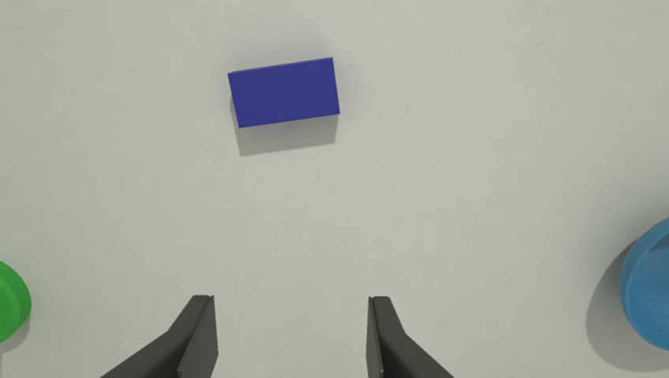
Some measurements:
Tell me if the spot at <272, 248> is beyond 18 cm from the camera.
yes
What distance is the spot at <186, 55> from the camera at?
35.9 cm
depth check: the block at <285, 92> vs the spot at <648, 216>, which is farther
the spot at <648, 216>
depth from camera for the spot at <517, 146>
38.5 cm
